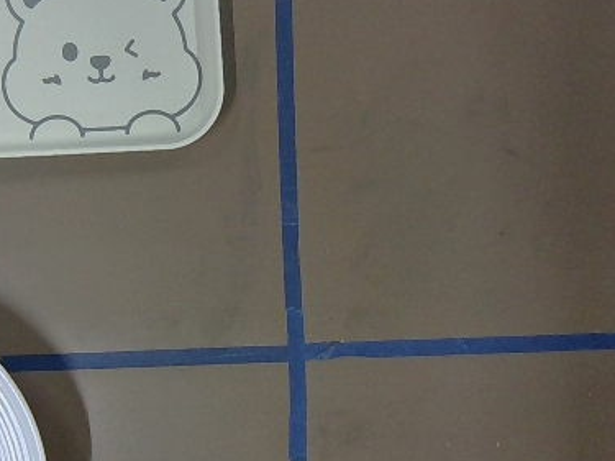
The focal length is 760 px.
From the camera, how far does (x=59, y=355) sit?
1.466 feet

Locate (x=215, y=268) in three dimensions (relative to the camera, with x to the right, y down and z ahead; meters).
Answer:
(-0.055, 0.022, 0.452)

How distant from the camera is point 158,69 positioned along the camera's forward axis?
441 mm

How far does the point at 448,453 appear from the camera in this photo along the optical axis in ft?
1.535

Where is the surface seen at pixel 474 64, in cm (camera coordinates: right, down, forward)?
(9.8, -9.8, 45.8)

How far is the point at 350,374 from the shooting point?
461 mm

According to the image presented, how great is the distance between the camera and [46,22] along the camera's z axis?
1.426 feet

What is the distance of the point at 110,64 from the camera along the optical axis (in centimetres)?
43.9

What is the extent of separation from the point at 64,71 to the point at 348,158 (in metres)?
0.174

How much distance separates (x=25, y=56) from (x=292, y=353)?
236mm

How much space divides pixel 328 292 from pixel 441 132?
0.116m

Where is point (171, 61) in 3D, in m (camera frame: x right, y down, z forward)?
(-0.079, -0.099, 0.441)

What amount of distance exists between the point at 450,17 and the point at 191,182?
181mm

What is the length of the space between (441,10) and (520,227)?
0.136 m

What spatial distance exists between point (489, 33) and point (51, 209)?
0.278 meters

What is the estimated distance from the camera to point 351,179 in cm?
45.6

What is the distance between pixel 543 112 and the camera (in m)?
0.462

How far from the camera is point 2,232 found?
0.440 meters

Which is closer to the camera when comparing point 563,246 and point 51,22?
point 51,22
